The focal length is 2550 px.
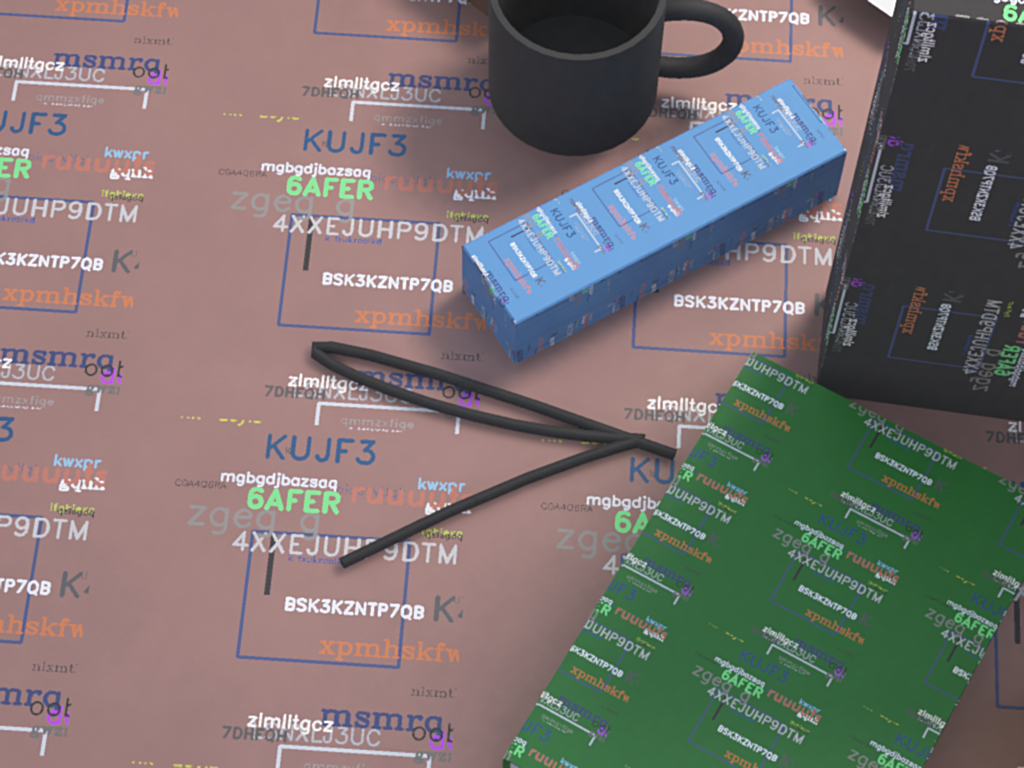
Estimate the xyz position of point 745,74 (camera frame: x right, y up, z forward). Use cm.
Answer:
(11.0, 14.5, 119.8)

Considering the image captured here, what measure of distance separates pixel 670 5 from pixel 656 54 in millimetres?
24

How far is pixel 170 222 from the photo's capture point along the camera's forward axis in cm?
115.8

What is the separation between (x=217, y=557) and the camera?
108.2cm

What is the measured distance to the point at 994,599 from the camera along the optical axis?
104.4cm

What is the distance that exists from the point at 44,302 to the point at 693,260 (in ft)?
0.952

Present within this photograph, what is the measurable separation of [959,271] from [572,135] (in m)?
0.222

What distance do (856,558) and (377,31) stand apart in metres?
0.352

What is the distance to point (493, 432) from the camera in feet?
3.645

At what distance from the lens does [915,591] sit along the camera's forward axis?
3.428 ft

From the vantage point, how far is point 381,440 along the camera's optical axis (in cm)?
110.9

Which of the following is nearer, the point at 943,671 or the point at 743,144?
the point at 943,671

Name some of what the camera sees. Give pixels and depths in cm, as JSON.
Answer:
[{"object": "box", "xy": [651, 220], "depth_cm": 111.6}]

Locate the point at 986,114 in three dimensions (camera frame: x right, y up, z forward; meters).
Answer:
(0.170, 0.097, 0.914)

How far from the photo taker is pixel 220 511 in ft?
3.584

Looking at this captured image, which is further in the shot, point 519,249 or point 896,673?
point 519,249

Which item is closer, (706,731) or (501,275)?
(706,731)

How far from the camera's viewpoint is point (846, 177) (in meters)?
1.173
